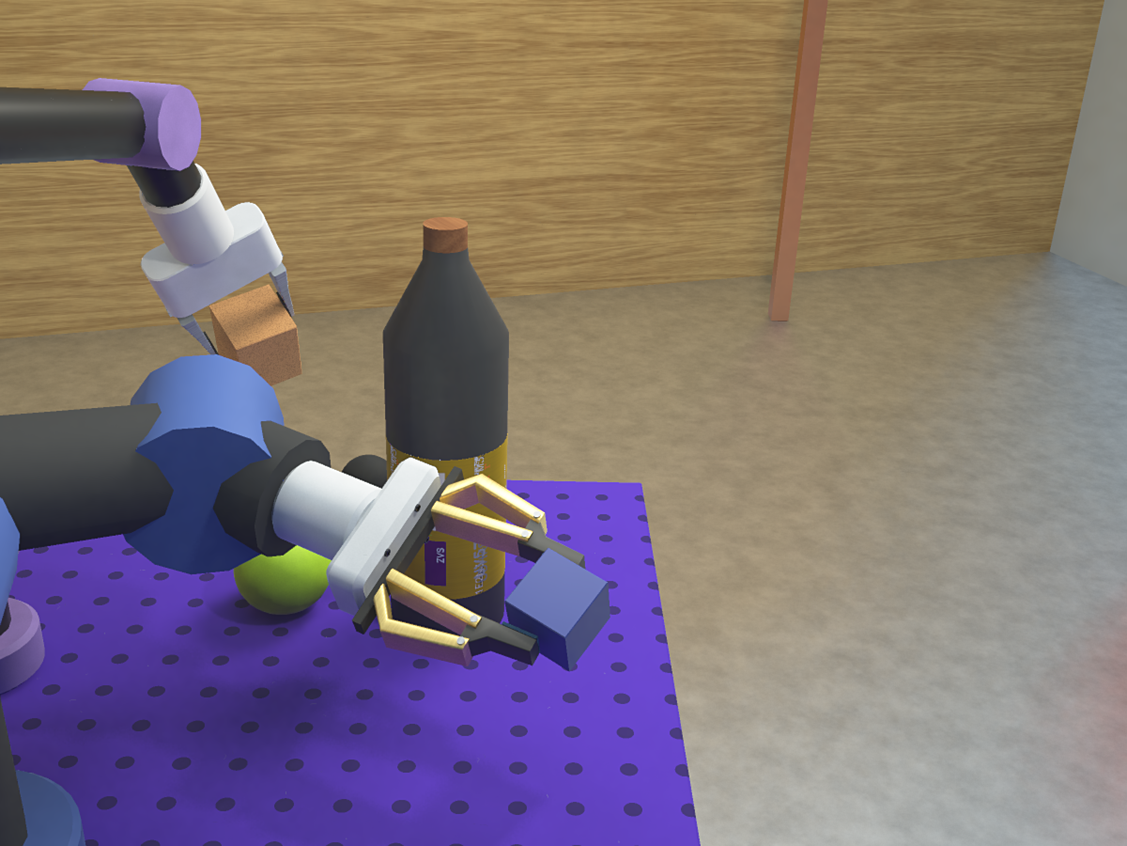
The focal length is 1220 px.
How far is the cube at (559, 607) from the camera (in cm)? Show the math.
Real size: about 5.5 cm
Edge pixels: (522, 579), (596, 635)
Size in the image = sqrt((596 - 522)^2 + (635 - 579)^2) = 93 px
Distance = focal length * real size / size in the image = 1220 * 5.5 / 93 = 72.2 cm
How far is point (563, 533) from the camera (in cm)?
106.1
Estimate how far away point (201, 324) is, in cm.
348.7
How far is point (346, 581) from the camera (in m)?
0.69
